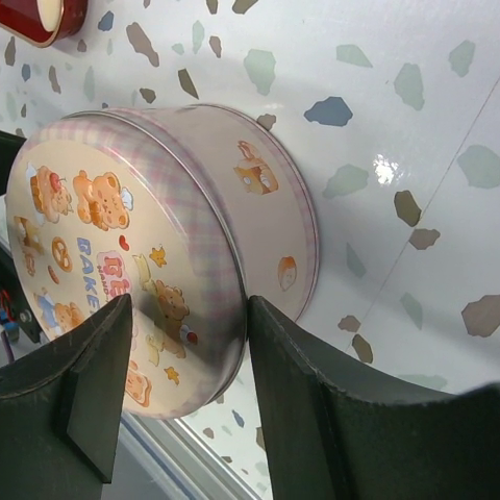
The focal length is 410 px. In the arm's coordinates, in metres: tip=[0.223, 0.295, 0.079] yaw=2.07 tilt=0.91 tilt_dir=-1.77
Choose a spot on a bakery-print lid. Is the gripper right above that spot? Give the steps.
Bakery-print lid: at (108, 218)
Spot straight below the gripper: (188, 305)
Error right in the image ≈ -0.032 m
Error up in the image ≈ 0.029 m
Image right, in the arm's axes = (cos(yaw), sin(yaw)) = (cos(2.07), sin(2.07)) = (-0.479, 0.878)
Image up, in the arm's axes = (-sin(yaw), cos(yaw)) = (-0.878, -0.479)
Move = error right × image right + error up × image up = -0.032 × (-0.479, 0.878) + 0.029 × (-0.878, -0.479) = (-0.010, -0.042) m
New position = tip + move = (0.223, 0.295) + (-0.010, -0.042) = (0.213, 0.253) m
Length of the move = √((-0.010)² + (-0.042)²) = 0.043 m
Lined up (within 0.02 m)? 0.043 ≥ 0.02, so no
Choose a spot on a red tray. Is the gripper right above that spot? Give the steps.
Red tray: at (16, 16)
Spot straight below the gripper: (188, 305)
Error right in the image ≈ -0.217 m
Error up in the image ≈ 0.130 m
Image right, in the arm's axes = (cos(yaw), sin(yaw)) = (cos(2.07), sin(2.07)) = (-0.479, 0.878)
Image up, in the arm's axes = (-sin(yaw), cos(yaw)) = (-0.878, -0.479)
Move = error right × image right + error up × image up = -0.217 × (-0.479, 0.878) + 0.130 × (-0.878, -0.479) = (-0.010, -0.253) m
New position = tip + move = (0.223, 0.295) + (-0.010, -0.253) = (0.213, 0.042) m
Length of the move = √((-0.010)² + (-0.253)²) = 0.253 m
Lined up (within 0.02 m)? 0.253 ≥ 0.02, so no
